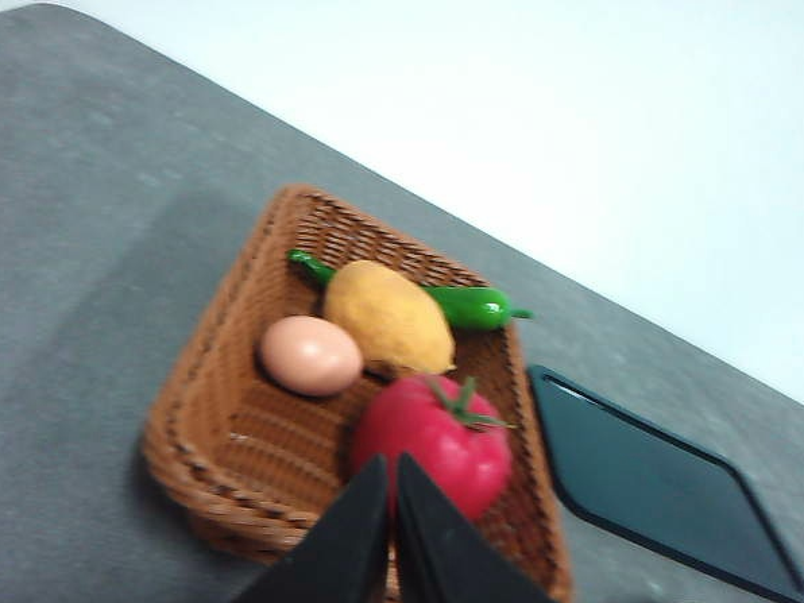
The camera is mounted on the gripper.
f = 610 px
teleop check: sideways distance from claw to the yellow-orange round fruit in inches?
Left 0.1 inches

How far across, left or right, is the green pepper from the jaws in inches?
Right 2.1 inches

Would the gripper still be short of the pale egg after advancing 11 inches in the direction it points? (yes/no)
No

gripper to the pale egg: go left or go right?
Left

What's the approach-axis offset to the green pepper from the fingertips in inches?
12.0 inches

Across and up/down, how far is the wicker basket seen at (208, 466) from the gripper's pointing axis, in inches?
Left 2.6 inches, down 2.1 inches

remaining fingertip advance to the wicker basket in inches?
3.2 inches

